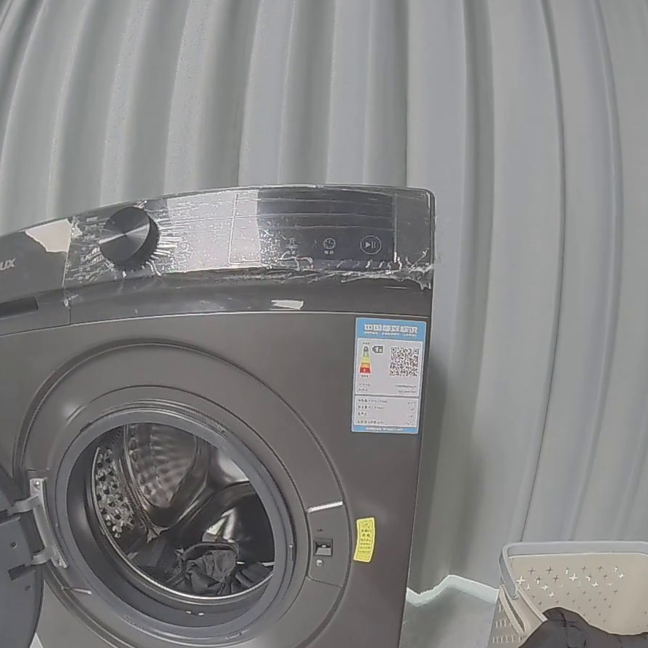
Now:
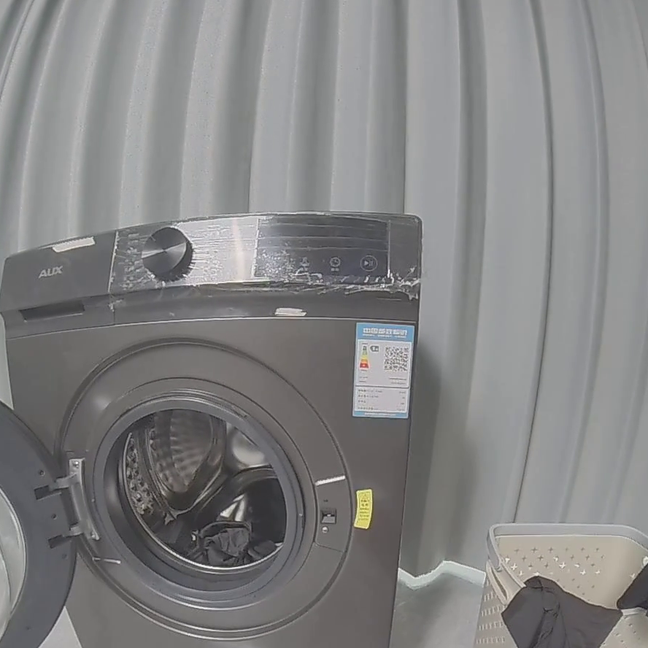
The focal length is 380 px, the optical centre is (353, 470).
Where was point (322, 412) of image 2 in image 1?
[314, 427]
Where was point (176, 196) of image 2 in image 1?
[159, 187]
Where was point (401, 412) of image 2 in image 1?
[410, 426]
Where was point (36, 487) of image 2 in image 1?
out of view
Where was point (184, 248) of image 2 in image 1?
[148, 230]
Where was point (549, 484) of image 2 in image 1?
[559, 494]
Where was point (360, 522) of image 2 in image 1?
[360, 554]
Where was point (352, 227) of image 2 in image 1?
[350, 201]
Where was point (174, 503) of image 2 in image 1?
[157, 519]
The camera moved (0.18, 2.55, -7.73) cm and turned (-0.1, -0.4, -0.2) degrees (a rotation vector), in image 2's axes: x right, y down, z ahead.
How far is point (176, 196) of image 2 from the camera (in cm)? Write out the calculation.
Same point in image 1: (159, 187)
Lens distortion: too large to triangulate
Estimated depth ~ 82.4 cm
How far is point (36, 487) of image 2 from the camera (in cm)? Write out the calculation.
Same point in image 1: out of view, so can't triangulate
Estimated depth ~ 43.3 cm
